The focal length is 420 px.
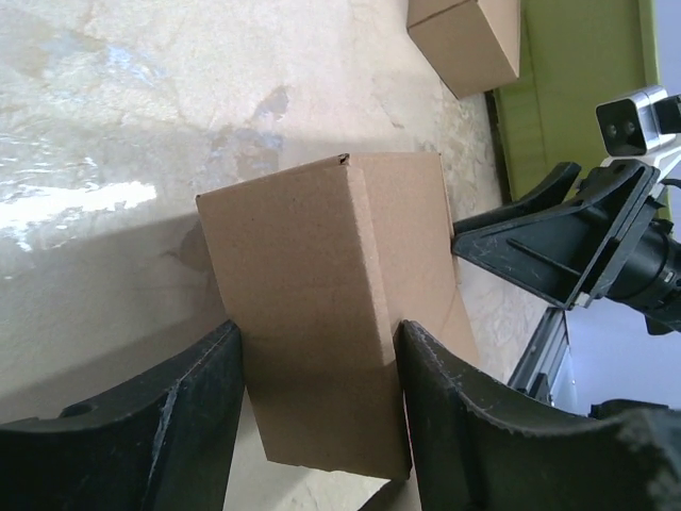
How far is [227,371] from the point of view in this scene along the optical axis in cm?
11.4

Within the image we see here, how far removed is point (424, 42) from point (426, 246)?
244 millimetres

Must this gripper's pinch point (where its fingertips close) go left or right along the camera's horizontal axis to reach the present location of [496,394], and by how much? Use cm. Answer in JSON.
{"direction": "right", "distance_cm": 3.8}

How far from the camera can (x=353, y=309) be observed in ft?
0.392

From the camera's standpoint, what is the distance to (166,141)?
0.173 m

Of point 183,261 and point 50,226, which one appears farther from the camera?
point 183,261

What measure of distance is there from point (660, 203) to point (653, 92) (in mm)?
79

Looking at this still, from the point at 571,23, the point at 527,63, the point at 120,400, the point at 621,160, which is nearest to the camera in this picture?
the point at 120,400

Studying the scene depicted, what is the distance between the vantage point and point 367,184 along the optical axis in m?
0.129

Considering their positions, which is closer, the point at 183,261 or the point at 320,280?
the point at 320,280

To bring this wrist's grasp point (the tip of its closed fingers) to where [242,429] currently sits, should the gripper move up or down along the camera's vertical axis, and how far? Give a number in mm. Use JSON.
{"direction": "down", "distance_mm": 55}

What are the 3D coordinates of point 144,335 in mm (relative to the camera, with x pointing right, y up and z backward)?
(-79, -30, -160)

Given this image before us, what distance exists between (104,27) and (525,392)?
0.569 meters

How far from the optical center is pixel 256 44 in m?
0.216

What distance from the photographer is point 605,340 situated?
2.371ft

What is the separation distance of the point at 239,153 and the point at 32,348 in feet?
0.387

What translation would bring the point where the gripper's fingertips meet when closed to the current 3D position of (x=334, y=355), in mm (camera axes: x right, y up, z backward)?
(4, -5, 23)

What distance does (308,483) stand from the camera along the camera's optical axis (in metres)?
0.224

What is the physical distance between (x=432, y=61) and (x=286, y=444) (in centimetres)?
35.7

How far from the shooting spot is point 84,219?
146 millimetres

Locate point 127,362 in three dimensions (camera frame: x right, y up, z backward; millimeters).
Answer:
(-83, -39, -154)

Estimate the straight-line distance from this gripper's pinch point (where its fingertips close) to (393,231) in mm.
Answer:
42

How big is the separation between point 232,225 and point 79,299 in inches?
2.56

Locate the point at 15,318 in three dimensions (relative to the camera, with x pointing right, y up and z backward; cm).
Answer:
(-10.4, -1.9, -12.9)

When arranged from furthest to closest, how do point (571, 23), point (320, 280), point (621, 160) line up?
point (571, 23)
point (621, 160)
point (320, 280)

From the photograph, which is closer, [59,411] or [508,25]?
[59,411]

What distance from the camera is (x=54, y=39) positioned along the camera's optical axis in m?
0.143
